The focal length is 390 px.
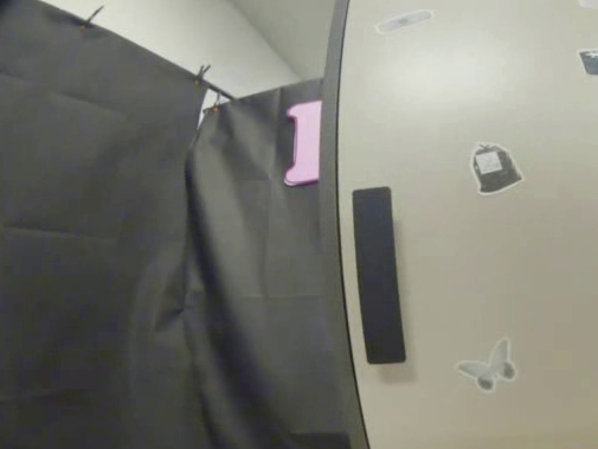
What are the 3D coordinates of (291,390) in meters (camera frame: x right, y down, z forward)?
(-0.048, 0.470, 0.898)

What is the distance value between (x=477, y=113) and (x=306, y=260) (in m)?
0.756

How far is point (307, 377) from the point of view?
0.895 meters

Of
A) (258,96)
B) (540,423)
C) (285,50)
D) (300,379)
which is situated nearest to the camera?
(540,423)

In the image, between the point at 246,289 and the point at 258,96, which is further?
the point at 258,96

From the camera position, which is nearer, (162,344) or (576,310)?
(576,310)

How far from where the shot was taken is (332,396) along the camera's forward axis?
0.856 meters

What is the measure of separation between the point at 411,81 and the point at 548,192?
17.6cm

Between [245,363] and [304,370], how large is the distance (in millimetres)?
172

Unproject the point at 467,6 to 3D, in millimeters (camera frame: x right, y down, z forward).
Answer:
(152, -289, 335)

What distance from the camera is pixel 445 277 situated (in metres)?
0.279

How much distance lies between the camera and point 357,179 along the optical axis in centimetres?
32.5

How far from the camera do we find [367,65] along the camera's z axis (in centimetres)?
35.3

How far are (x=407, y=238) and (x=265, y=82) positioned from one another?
2.390 metres

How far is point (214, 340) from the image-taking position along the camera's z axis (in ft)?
3.333

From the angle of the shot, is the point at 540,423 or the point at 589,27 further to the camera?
the point at 589,27

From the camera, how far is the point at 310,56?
2.679m

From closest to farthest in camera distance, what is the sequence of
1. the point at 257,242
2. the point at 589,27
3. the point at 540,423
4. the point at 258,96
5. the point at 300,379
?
the point at 540,423
the point at 589,27
the point at 300,379
the point at 257,242
the point at 258,96

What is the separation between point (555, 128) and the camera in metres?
0.267

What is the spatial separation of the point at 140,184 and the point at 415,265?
3.198 ft

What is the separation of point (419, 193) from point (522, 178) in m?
0.089

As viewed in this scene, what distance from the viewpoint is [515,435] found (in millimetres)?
232

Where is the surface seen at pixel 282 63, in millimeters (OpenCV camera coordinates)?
(-237, -1357, 2665)
